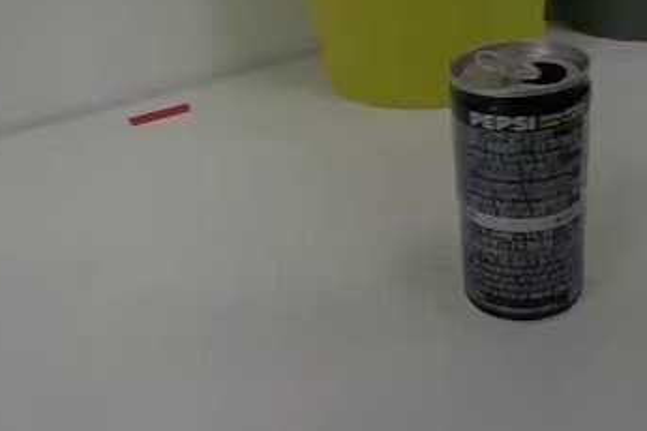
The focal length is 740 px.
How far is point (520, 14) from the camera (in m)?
0.491
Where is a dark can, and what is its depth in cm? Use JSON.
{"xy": [520, 133], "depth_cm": 26.0}
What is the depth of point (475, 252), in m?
0.301
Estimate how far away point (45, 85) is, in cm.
54.2
